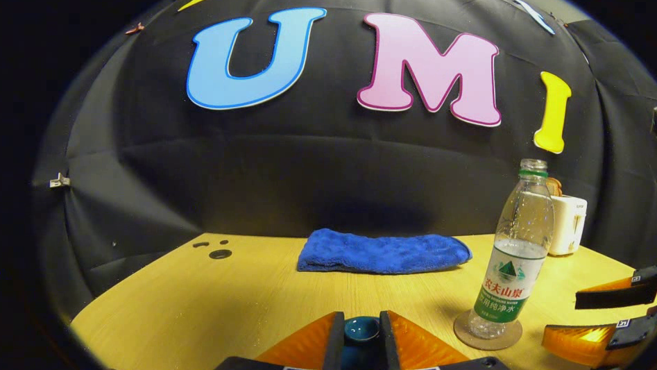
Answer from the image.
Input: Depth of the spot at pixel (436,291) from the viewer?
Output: 0.287 m
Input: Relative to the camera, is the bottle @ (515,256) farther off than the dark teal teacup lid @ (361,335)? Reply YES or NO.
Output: YES
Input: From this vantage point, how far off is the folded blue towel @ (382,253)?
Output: 0.444 m
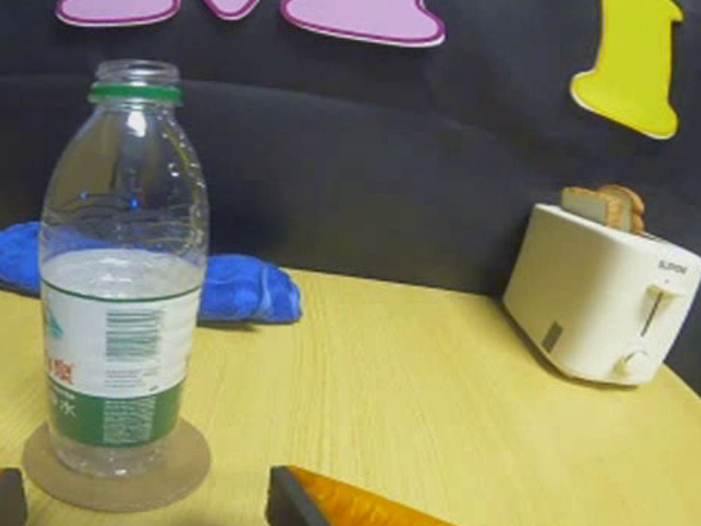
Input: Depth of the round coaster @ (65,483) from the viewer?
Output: 0.161 m
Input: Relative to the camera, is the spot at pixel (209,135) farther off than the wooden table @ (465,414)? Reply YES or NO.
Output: YES
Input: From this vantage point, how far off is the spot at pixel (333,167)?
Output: 0.499 m
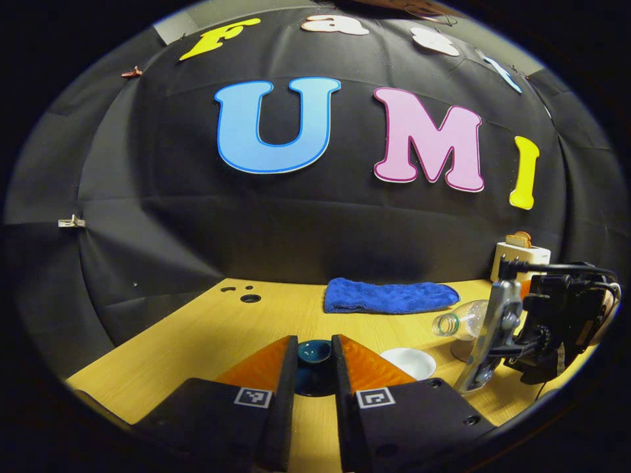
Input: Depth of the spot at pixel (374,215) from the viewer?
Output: 0.536 m
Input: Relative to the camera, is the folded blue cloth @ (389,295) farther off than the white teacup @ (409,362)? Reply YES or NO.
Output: YES
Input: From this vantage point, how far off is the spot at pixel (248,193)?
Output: 0.517 m
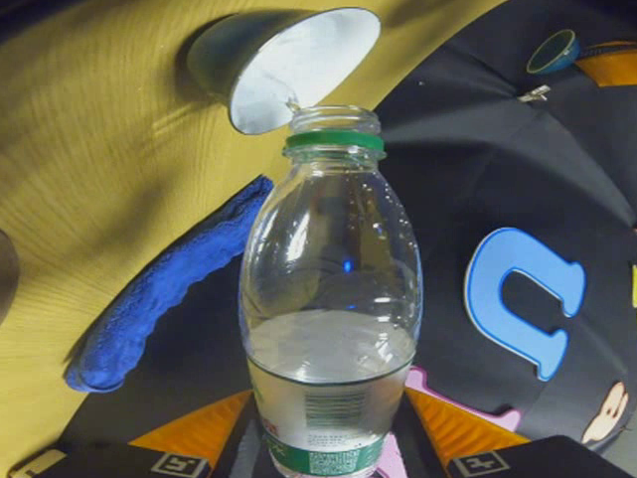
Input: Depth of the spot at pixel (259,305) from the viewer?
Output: 0.096 m
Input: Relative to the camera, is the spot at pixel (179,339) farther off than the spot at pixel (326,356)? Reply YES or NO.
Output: YES
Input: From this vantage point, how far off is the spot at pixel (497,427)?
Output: 0.075 m
